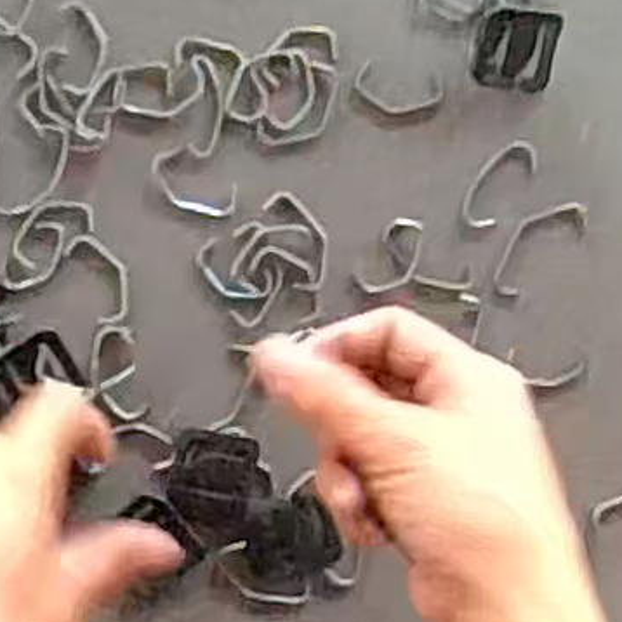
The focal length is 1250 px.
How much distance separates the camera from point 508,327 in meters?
0.486

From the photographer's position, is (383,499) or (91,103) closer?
(383,499)

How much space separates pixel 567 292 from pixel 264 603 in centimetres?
16.6

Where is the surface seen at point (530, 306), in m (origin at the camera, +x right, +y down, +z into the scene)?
(0.084, -0.002, 0.488)

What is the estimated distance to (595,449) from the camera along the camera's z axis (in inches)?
19.48

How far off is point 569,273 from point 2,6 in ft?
0.774

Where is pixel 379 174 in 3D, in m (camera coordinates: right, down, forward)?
(0.026, -0.051, 0.474)

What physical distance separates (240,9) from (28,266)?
0.123 meters

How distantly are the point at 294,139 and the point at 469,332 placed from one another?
100 millimetres

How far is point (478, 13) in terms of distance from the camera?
48.1cm

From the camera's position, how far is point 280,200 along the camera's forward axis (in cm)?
46.5

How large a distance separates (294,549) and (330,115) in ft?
0.533

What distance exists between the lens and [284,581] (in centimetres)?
46.7

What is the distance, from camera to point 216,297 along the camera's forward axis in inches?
18.09

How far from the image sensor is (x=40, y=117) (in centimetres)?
44.4

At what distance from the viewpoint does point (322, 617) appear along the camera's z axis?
47.0cm

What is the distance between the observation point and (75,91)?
0.447 m

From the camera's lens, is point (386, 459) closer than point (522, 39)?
Yes

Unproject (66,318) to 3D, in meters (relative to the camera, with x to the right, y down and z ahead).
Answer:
(-0.087, 0.003, 0.443)

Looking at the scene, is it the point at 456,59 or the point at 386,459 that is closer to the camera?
the point at 386,459

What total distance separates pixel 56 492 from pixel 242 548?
10.7 centimetres
